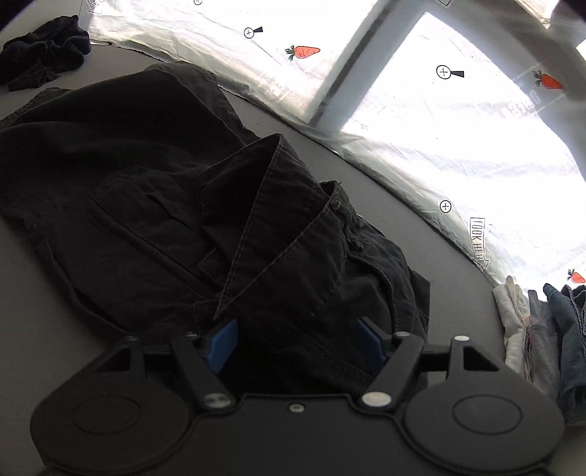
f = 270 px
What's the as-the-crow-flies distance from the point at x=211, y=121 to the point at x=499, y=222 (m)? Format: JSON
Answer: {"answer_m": 0.607}
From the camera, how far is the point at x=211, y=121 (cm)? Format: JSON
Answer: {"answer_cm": 28.4}
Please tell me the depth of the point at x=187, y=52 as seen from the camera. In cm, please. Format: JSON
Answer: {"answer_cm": 49.8}
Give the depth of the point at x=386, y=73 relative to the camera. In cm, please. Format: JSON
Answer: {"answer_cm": 40.3}
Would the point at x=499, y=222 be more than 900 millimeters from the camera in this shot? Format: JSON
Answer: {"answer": false}
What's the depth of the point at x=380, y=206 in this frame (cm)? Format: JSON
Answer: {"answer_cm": 47.6}
